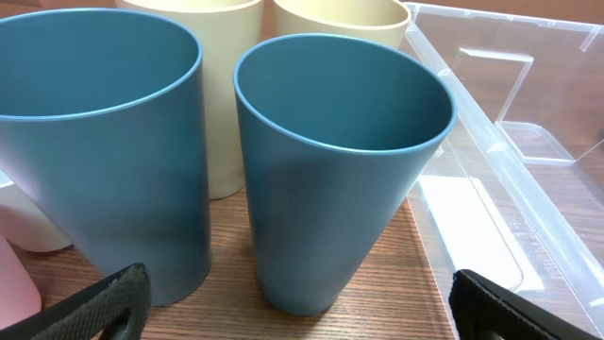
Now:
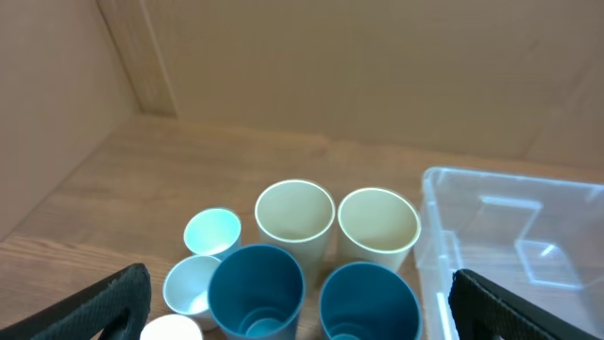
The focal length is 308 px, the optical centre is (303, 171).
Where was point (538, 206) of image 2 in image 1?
[529, 58]
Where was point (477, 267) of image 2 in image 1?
[458, 149]
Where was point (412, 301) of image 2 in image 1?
[425, 77]
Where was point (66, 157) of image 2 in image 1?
out of view
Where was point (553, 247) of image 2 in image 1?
[537, 127]
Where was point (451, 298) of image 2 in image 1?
on the gripper
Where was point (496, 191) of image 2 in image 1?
[482, 39]
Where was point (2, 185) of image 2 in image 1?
out of view
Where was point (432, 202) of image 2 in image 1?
[412, 26]
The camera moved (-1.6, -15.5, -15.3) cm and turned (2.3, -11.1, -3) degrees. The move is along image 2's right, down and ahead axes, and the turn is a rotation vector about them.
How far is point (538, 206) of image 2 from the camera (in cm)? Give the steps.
Same point in image 1: (529, 58)
Lens distortion: small
Corrected for the turn = (529, 58) rotated by (-2.3, 11.1, 3) degrees = (640, 68)
Shift in y = 68 - 206 = -138 px
Pixels from centre = 68 - 171 = -103 px
Depth = (focal length · move down - pixels from centre · move ahead) / shift = (308 · (-15.5) - (-103) · (-15.3)) / (-138) = (-4774 - 1575.9) / (-138) = -6349.9 / (-138) = 46.0 cm
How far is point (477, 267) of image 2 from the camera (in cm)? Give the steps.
Same point in image 1: (458, 149)
Lens distortion: small
Corrected for the turn = (458, 149) rotated by (-2.3, 11.1, 3) degrees = (542, 170)
Shift in y = 170 - 267 = -97 px
Pixels from centre = 170 - 171 = -1 px
Depth = (focal length · move down - pixels from centre · move ahead) / shift = (308 · (-15.5) - (-1) · (-15.3)) / (-97) = (-4774 - 15.3) / (-97) = -4789.3 / (-97) = 49.4 cm
